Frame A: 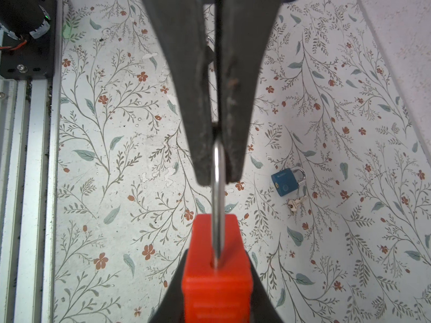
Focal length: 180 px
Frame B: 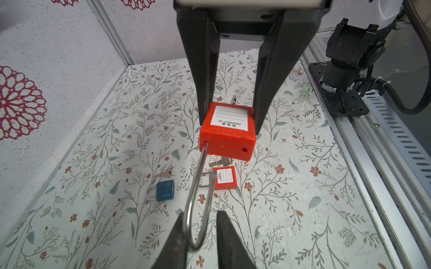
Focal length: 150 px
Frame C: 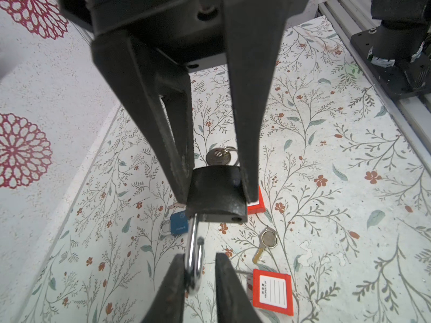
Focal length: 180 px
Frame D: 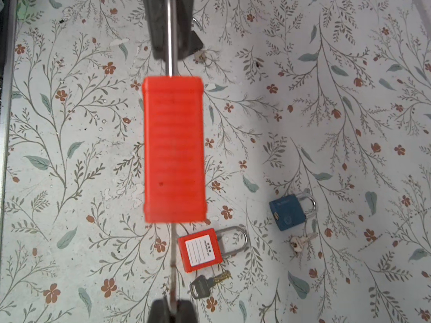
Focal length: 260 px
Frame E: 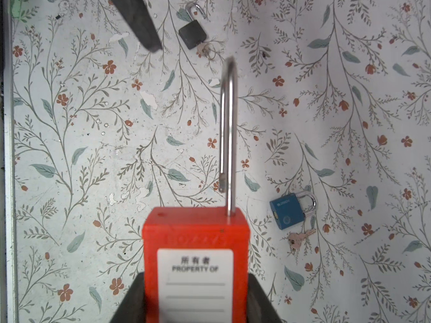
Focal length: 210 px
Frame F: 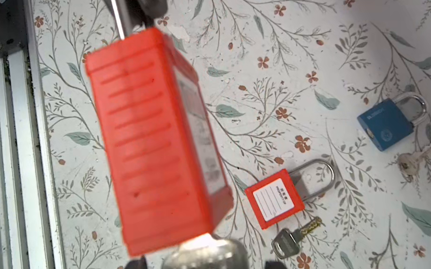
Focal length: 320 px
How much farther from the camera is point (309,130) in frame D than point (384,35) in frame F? 9 centimetres
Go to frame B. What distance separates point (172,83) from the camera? ~56 centimetres
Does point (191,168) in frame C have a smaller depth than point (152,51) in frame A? Yes
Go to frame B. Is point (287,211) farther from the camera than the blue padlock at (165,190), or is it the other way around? The blue padlock at (165,190)
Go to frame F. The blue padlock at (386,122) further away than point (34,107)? No
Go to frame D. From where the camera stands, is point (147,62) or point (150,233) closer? Point (150,233)
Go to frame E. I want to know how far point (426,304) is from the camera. ~32 centimetres
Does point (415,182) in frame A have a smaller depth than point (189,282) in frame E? No
